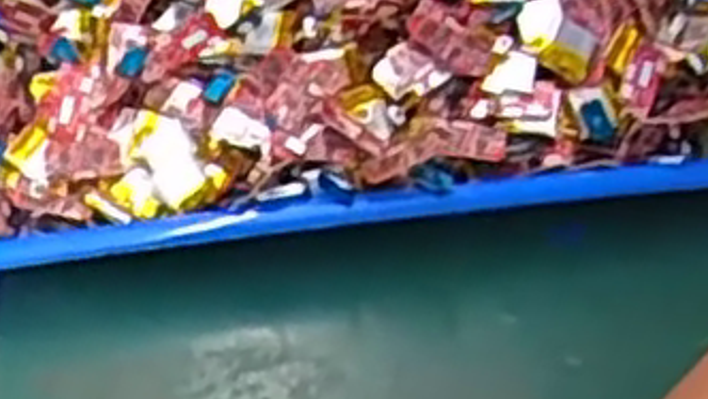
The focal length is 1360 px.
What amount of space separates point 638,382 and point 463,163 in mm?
97

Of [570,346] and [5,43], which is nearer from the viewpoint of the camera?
[570,346]

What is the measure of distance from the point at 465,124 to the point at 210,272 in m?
0.108

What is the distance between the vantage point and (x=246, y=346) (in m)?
0.481

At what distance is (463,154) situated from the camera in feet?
1.646

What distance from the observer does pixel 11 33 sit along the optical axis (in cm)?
54.4

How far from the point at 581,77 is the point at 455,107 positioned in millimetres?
47

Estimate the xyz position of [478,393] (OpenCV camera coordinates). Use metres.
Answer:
(0.042, 0.066, 0.473)

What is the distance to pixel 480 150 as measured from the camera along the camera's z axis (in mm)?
503

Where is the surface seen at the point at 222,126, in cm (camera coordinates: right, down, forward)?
(-4.8, -2.7, 50.0)

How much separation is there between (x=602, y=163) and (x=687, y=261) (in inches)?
1.81

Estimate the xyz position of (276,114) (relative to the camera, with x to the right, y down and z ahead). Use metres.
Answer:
(-0.029, -0.032, 0.501)

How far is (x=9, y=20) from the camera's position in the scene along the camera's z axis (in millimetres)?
541

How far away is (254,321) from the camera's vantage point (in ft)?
1.622

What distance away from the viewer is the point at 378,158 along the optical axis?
0.489m

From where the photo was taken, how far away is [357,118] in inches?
19.78

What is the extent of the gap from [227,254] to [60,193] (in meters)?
0.067

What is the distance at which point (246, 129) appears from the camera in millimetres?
501

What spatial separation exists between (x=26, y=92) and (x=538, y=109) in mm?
196
